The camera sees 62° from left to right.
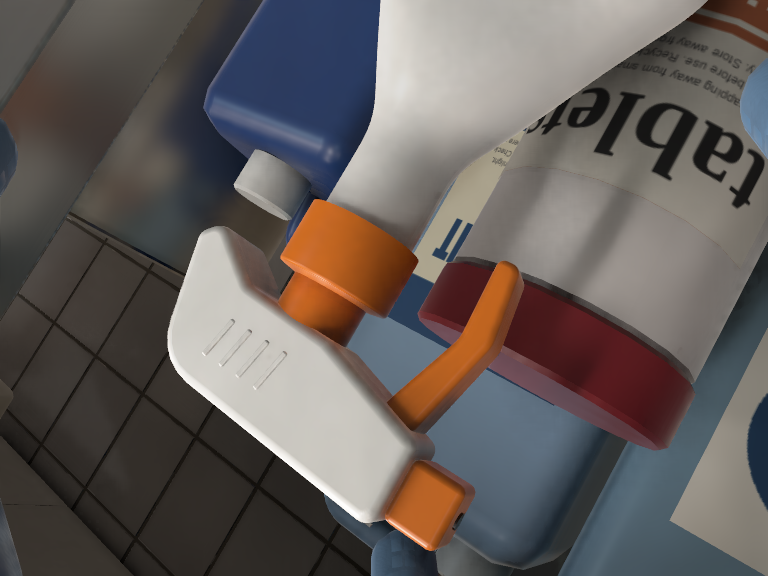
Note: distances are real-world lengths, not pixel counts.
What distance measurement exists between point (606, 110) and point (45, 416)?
119.0 centimetres

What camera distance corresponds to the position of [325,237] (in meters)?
0.16

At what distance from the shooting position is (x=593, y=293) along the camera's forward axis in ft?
0.66

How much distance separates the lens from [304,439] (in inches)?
5.96

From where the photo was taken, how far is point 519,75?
0.526 ft

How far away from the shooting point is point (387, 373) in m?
0.37

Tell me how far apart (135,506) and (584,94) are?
1.00 metres

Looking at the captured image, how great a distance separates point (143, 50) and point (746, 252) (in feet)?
0.68

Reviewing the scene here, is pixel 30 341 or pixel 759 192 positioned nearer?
pixel 759 192

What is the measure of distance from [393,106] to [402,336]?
0.729 ft

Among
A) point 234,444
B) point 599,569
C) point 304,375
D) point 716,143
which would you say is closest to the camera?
point 304,375

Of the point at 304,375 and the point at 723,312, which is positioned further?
the point at 723,312

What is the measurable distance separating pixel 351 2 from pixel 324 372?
310 millimetres

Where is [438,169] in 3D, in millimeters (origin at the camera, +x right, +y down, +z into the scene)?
(14, -31, 167)

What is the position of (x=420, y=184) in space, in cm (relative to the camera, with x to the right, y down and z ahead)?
(0.9, -2.7, 16.5)

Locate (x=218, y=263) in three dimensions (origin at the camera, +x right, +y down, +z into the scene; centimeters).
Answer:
(-4.5, -0.7, 17.3)

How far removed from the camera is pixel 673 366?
206 millimetres

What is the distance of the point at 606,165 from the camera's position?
21.1 cm

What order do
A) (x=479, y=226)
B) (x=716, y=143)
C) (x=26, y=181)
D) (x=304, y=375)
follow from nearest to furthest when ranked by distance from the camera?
1. (x=304, y=375)
2. (x=26, y=181)
3. (x=716, y=143)
4. (x=479, y=226)

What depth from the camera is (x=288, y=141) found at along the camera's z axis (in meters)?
0.39

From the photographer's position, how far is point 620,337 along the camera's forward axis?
0.650ft

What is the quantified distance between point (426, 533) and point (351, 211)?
0.08 m
